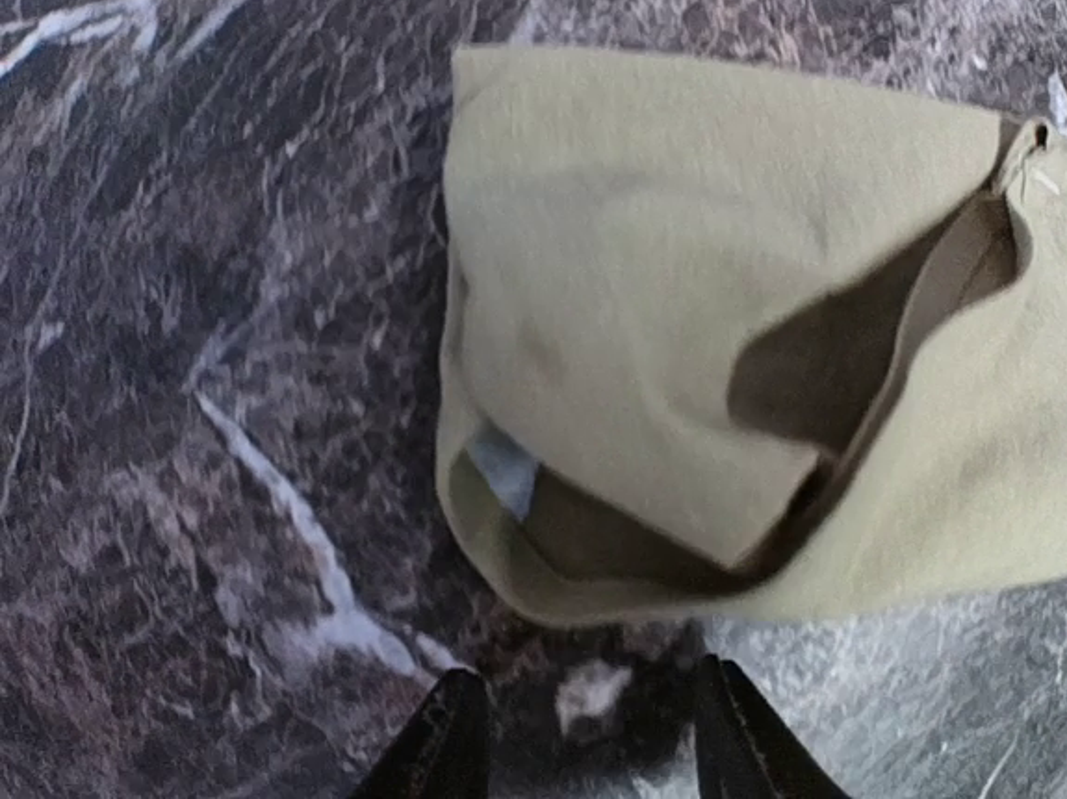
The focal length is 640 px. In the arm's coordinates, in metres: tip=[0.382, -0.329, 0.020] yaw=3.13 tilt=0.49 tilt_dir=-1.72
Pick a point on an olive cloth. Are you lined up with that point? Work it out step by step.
Olive cloth: pixel (809, 345)
Where the gripper would land: (591, 683)
Gap right in the image ≈ 0.035 m
Gap up in the image ≈ 0.055 m
Image right, in the arm's axes = (cos(yaw), sin(yaw)) = (cos(3.13), sin(3.13)) = (-1.000, 0.012)
Image up, in the arm's axes = (-sin(yaw), cos(yaw)) = (-0.012, -1.000)
Move = gap right · image right + gap up · image up = 0.035 · (-1.000, 0.012) + 0.055 · (-0.012, -1.000) = (-0.036, -0.055) m
Target = tip + move = (0.382, -0.329) + (-0.036, -0.055) = (0.346, -0.384) m
Length of the move = √((-0.036)² + (-0.055)²) = 0.066 m
Lined up (within 0.02 m)? 0.066 ≥ 0.02, so no
